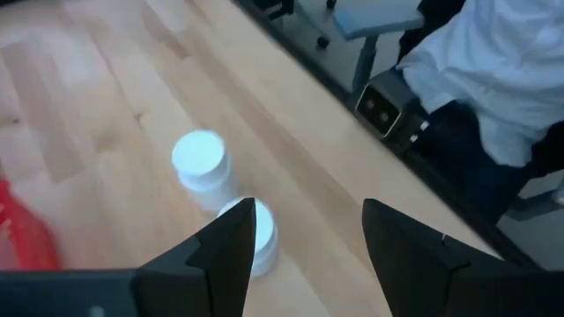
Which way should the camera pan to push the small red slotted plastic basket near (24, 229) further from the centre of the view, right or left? Right
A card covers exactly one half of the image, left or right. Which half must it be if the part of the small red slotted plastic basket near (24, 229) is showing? Right
